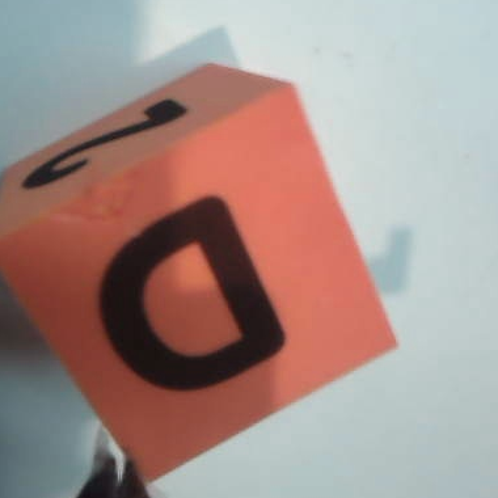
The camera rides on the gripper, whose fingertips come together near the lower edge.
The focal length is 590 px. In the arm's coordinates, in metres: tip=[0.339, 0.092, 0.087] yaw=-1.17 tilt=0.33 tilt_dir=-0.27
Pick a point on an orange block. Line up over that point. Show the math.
Orange block: pixel (174, 245)
Spot straight below the gripper: (114, 456)
Error right in the image ≈ 0.009 m
Error up in the image ≈ 0.037 m
Image right, in the arm's axes = (cos(yaw), sin(yaw)) = (cos(-1.17), sin(-1.17)) = (0.390, -0.921)
Image up, in the arm's axes = (-sin(yaw), cos(yaw)) = (0.921, 0.390)
Move = error right × image right + error up × image up = 0.009 × (0.390, -0.921) + 0.037 × (0.921, 0.390) = (0.038, 0.006) m
Target = tip + move = (0.339, 0.092) + (0.038, 0.006) = (0.377, 0.098) m
Length of the move = √(0.038² + 0.006²) = 0.038 m
Lined up before the move (within 0.02 m)? 0.038 ≥ 0.02, so no
